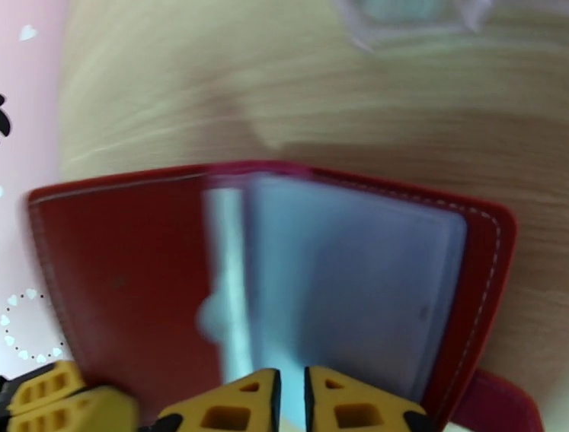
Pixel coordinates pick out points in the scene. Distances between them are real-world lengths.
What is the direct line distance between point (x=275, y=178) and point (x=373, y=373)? 0.06 metres.
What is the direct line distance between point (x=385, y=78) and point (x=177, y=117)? 0.10 metres.
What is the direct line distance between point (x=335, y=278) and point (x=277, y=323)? 0.03 metres.
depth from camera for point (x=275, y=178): 0.09 metres.
